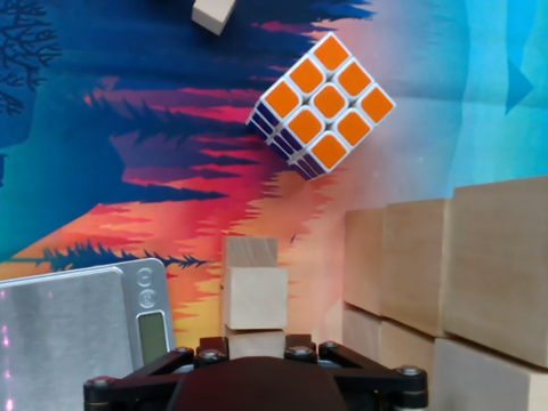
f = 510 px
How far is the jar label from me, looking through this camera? no jar label in view
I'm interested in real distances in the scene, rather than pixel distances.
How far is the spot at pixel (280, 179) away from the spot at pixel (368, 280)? 8.5 cm
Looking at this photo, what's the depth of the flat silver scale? 28.3 cm
